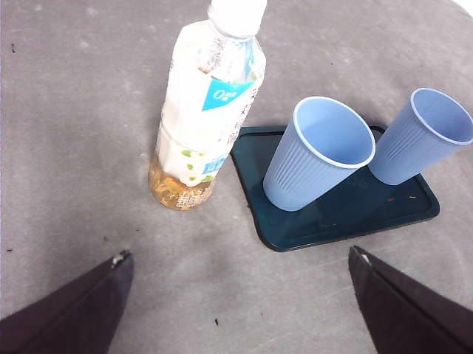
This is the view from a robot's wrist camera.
required lateral move for the dark tray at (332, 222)	right
the dark tray ahead of fingertips along the gripper's axis (centimeters)	23.4
finger-to-jasmine tea bottle gap (centimeters)	12.6
